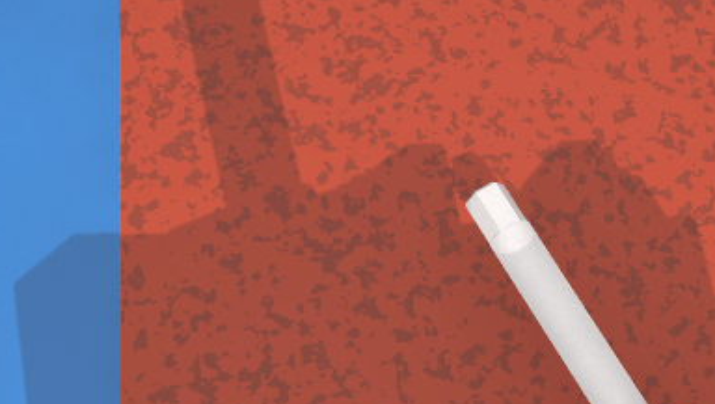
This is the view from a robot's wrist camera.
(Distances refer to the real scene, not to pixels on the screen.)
<question>how far away is point [315, 190] from point [622, 60]
Reply in plain English.</question>
<answer>The distance from point [622, 60] to point [315, 190] is 77 mm.</answer>
<question>does point [315, 190] exceed 130 mm in distance from the camera
Reply YES or NO.</question>
<answer>YES</answer>
<question>What depth does the camera see point [298, 255] at? Reply in plain English.</question>
<answer>The distance from the camera to point [298, 255] is 187 mm.</answer>
<question>Tell me if point [622, 60] is nearer to the camera than 500 mm. Reply YES or NO.</question>
<answer>YES</answer>
